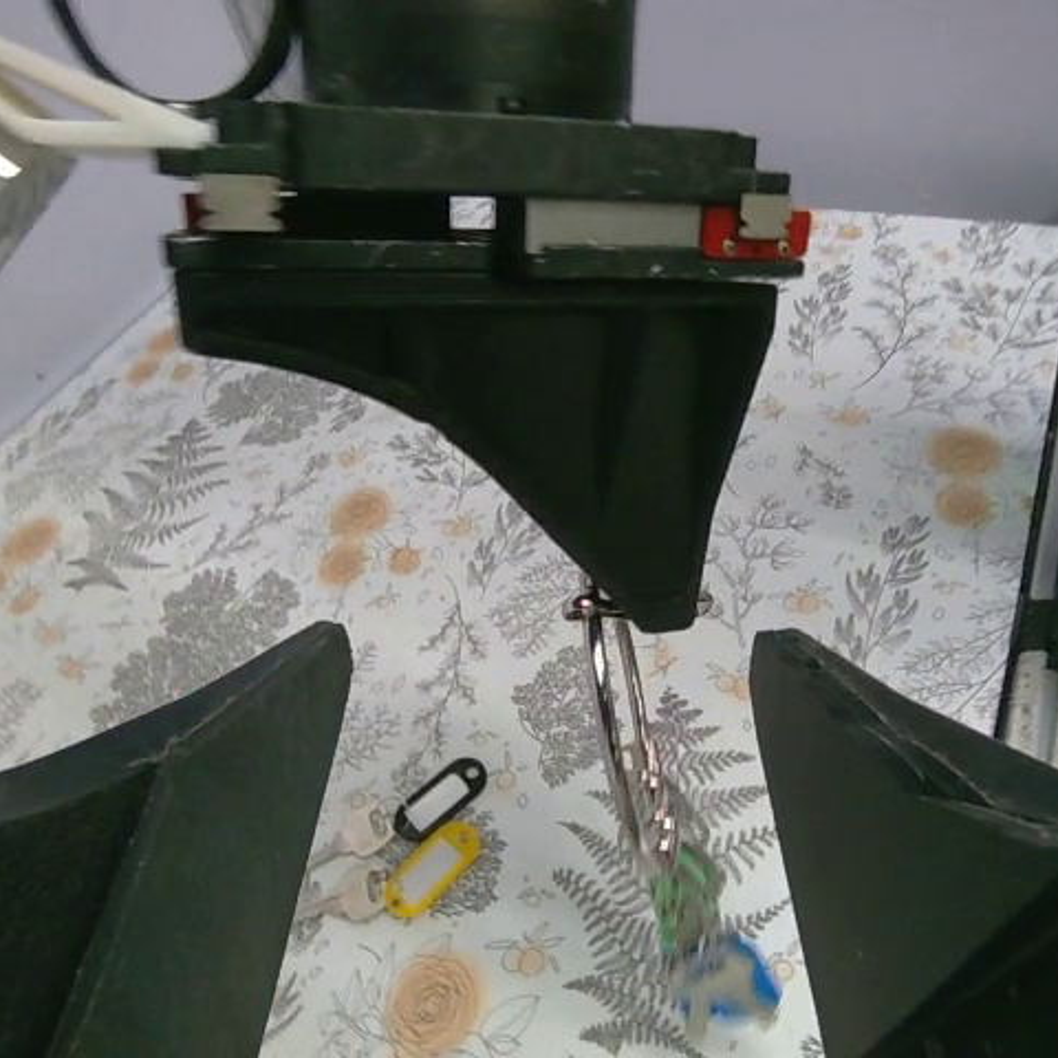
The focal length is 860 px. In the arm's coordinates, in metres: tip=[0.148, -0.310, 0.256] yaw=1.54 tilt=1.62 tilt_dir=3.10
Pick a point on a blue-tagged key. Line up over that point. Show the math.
Blue-tagged key: pixel (735, 1001)
Spot straight below the gripper: (660, 1017)
Gap right in the picture ≈ 0.029 m
Gap up in the picture ≈ 0.000 m
Picture right, in the arm's axes = (cos(yaw), sin(yaw)) = (cos(1.54), sin(1.54)) = (0.031, 1.000)
Picture up, in the arm's axes = (-sin(yaw), cos(yaw)) = (-1.000, 0.031)
Move = gap right × picture right + gap up × picture up = 0.029 × (0.031, 1.000) + 0.000 × (-1.000, 0.031) = (0.001, 0.029) m
Goal = tip + move = (0.148, -0.310) + (0.001, 0.029) = (0.149, -0.281) m
Distance to move = √(0.001² + 0.029²) = 0.029 m
Already lined up (within 0.02 m)? 0.029 ≥ 0.02, so no
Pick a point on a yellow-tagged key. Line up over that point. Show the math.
Yellow-tagged key: pixel (446, 854)
Spot straight below the gripper: (660, 1017)
Gap right in the picture ≈ -0.090 m
Gap up in the picture ≈ 0.069 m
Picture right, in the arm's axes = (cos(yaw), sin(yaw)) = (cos(1.54), sin(1.54)) = (0.031, 1.000)
Picture up, in the arm's axes = (-sin(yaw), cos(yaw)) = (-1.000, 0.031)
Move = gap right × picture right + gap up × picture up = -0.090 × (0.031, 1.000) + 0.069 × (-1.000, 0.031) = (-0.072, -0.088) m
Goal = tip + move = (0.148, -0.310) + (-0.072, -0.088) = (0.076, -0.398) m
Distance to move = √((-0.072)² + (-0.088)²) = 0.114 m
Already lined up (within 0.02 m)? 0.114 ≥ 0.02, so no
